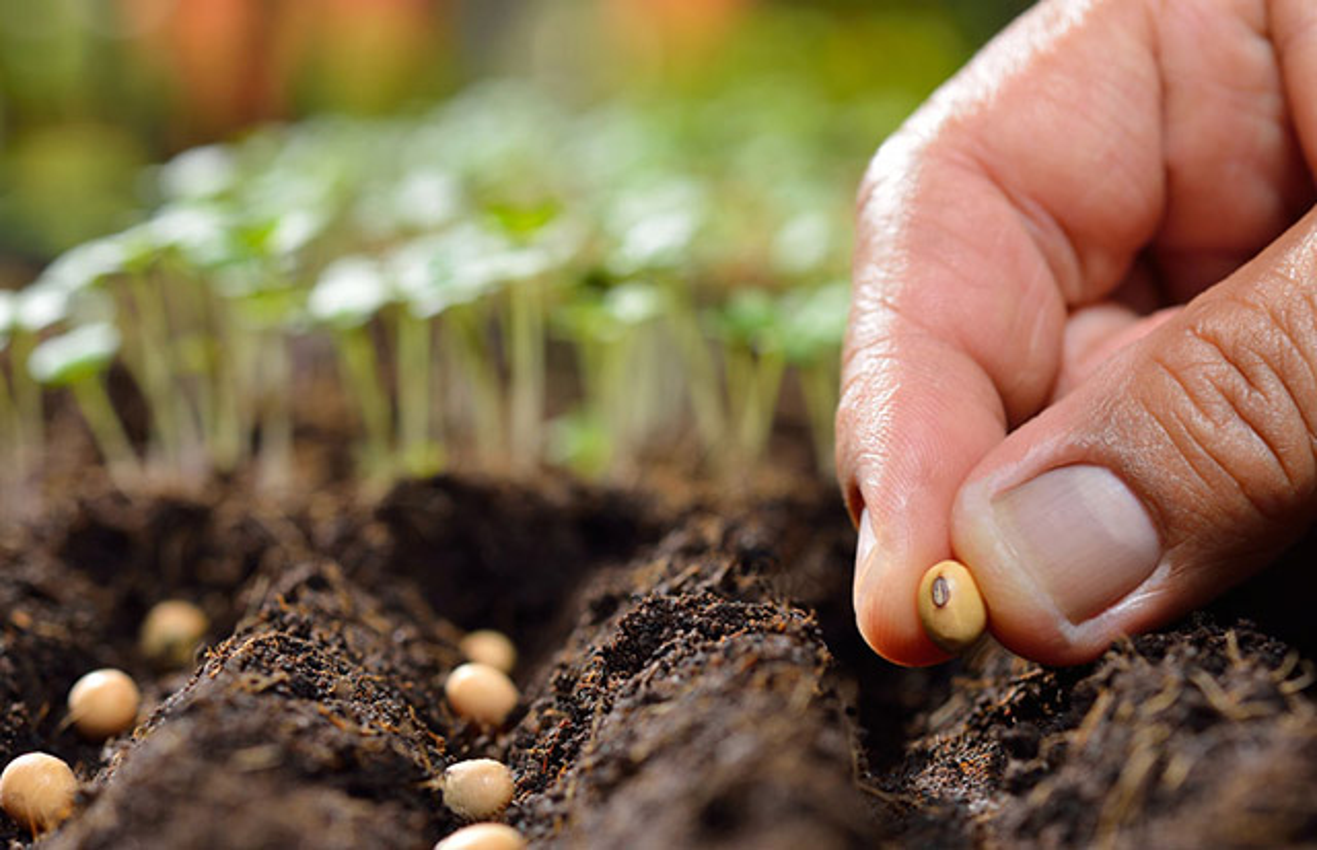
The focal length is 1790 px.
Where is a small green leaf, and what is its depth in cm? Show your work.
Position in the image: (75, 355)
Endpoints: (29, 373), (118, 336)
Size in the image = √((118 − 29)² + (373 − 336)²) = 96 px
Actual size ≈ 1.6 cm
Depth = focal length × actual size ÷ size in the image = 1790 × 1.6 ÷ 96 = 29.8 cm
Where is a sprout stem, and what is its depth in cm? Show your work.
Position in the image: (525, 371)
Endpoints: (523, 470), (527, 280)
Size in the image = √((527 − 523)² + (470 − 280)²) = 190 px
Actual size ≈ 3.6 cm
Depth = focal length × actual size ÷ size in the image = 1790 × 3.6 ÷ 190 = 33.9 cm
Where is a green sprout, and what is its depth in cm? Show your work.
Position in the image: (354, 340)
Endpoints: (342, 258), (379, 470)
Size in the image = √((379 − 342)² + (470 − 258)²) = 215 px
Actual size ≈ 3.7 cm
Depth = focal length × actual size ÷ size in the image = 1790 × 3.7 ÷ 215 = 30.8 cm
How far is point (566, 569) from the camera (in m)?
0.29
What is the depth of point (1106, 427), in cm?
21.3
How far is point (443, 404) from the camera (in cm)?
40.1
